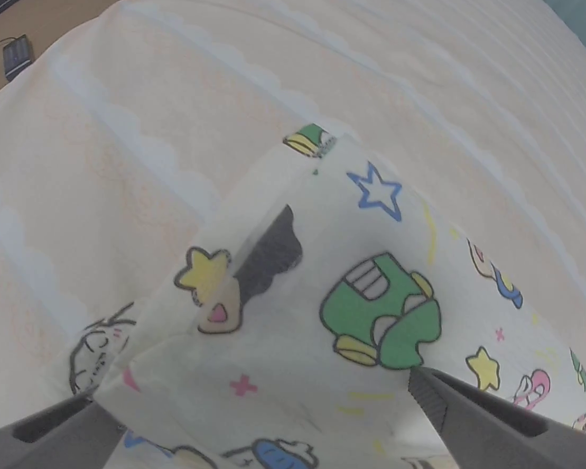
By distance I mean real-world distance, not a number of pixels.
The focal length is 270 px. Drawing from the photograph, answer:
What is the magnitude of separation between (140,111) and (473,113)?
22.7cm

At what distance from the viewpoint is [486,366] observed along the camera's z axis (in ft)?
0.343

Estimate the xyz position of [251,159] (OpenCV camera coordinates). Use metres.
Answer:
(-0.020, -0.036, 0.128)

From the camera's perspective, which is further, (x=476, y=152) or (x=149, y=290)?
(x=476, y=152)

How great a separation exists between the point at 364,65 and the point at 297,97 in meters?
0.064

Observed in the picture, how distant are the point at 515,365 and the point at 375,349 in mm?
91

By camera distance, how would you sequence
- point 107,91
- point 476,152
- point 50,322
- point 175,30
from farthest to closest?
point 476,152 → point 175,30 → point 107,91 → point 50,322

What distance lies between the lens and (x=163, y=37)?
0.464 ft

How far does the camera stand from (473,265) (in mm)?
117

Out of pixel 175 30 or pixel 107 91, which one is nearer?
pixel 107 91

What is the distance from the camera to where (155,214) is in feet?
0.356

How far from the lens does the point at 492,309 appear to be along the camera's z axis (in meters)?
0.114

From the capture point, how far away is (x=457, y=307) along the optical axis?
4.20 inches

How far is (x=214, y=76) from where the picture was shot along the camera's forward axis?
0.139 meters

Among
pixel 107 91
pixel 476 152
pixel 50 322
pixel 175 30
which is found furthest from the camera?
pixel 476 152

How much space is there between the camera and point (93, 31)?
0.134 metres

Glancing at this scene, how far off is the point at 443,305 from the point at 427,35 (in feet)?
0.783

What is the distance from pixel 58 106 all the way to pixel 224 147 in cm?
10.0

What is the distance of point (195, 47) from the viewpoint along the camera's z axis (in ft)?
0.470

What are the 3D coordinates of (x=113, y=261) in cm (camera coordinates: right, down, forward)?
(-7.3, 1.1, 9.8)

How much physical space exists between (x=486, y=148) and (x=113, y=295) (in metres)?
0.241

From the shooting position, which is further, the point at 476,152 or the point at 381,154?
the point at 476,152

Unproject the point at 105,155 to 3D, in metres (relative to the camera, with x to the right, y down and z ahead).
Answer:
(-0.088, -0.038, 0.110)
